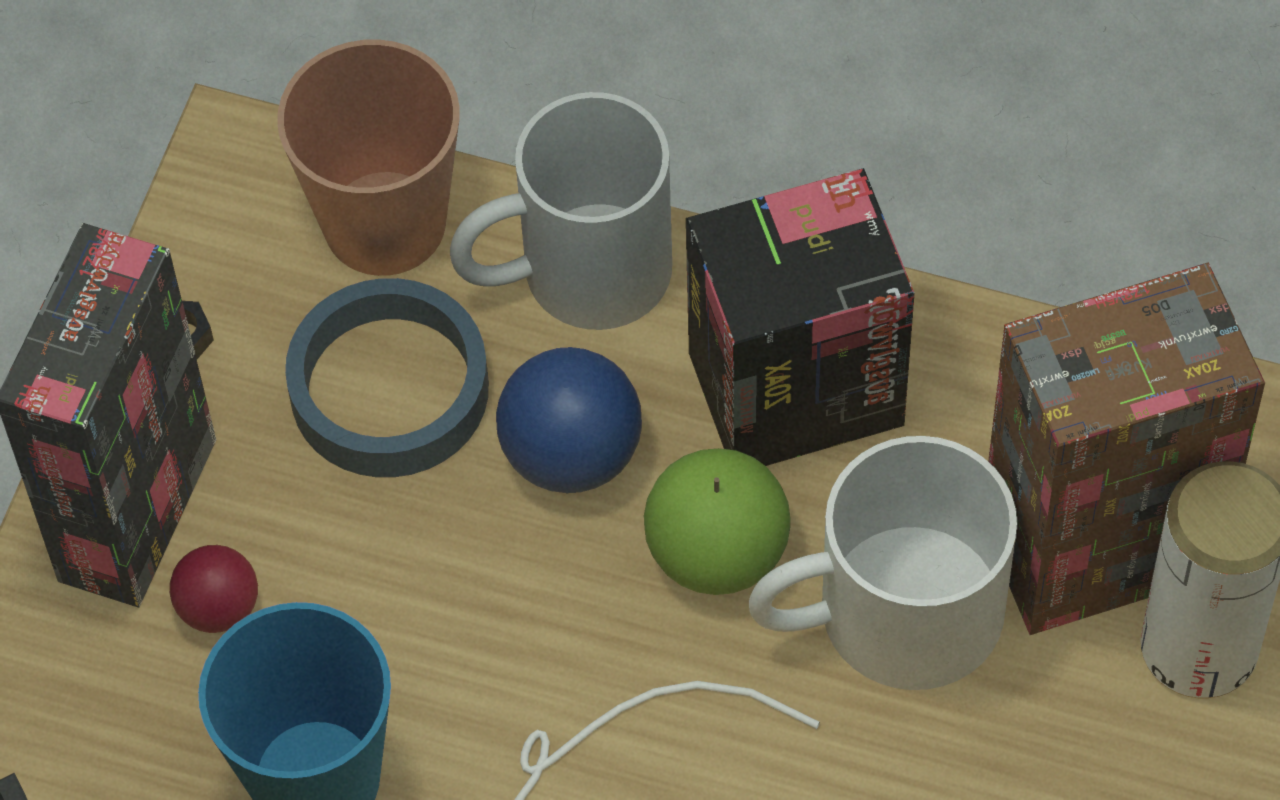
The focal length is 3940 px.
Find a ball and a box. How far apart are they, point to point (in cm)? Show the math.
Ball: pixel (568, 420), depth ≈ 176.4 cm
Box: pixel (1113, 434), depth ≈ 162.5 cm
Gap across the image ≈ 22.7 cm
Depth gap = 176.4 − 162.5 = 13.9 cm
Distance = √(gap across the image² + depth gap²) = √(22.7² + 13.9²) = 26.6 cm
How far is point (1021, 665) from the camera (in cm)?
177.0
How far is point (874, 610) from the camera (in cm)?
170.7
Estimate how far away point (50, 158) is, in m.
2.765
